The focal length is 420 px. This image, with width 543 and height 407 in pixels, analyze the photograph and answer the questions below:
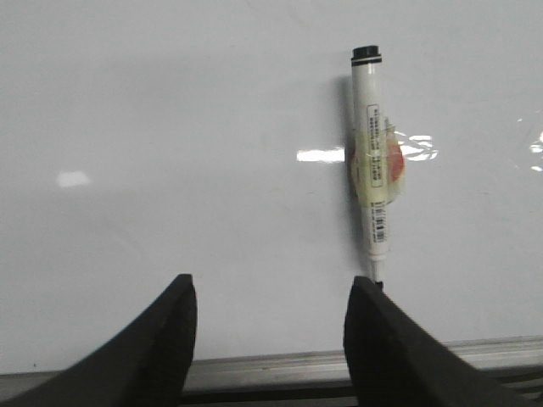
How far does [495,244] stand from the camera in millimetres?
255

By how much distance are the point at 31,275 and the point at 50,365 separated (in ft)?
0.203

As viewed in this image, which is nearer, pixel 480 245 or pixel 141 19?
pixel 141 19

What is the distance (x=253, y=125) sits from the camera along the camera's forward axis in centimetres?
24.3

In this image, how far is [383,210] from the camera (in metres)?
0.230

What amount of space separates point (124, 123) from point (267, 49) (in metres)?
0.093

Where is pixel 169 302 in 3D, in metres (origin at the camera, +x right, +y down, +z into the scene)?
(-0.023, 0.026, 0.093)

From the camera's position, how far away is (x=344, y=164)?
0.247 m

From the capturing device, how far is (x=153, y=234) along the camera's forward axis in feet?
0.839

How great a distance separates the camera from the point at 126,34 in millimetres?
234

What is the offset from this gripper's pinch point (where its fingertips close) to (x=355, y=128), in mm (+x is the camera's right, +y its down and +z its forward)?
(45, -64, 107)

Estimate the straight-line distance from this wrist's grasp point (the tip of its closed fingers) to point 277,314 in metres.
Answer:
0.156

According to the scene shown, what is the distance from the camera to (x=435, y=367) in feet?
0.240

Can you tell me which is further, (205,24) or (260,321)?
(260,321)

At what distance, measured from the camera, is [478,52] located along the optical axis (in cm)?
23.4

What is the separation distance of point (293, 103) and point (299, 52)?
29mm

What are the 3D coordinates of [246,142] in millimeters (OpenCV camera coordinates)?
(-15, -26, 245)

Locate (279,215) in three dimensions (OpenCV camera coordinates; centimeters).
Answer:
(0.5, 1.8, 25.3)

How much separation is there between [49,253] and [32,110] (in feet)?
0.281

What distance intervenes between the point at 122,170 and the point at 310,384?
0.575 ft

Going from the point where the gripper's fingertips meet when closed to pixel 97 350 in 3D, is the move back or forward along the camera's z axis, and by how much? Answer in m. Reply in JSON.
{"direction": "back", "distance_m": 0.040}

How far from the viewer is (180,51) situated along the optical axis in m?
0.236

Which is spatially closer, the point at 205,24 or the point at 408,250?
the point at 205,24

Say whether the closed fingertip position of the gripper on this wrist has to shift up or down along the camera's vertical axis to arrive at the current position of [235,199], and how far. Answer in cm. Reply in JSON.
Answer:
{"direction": "up", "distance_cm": 2.5}

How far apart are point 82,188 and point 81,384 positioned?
20.6 cm
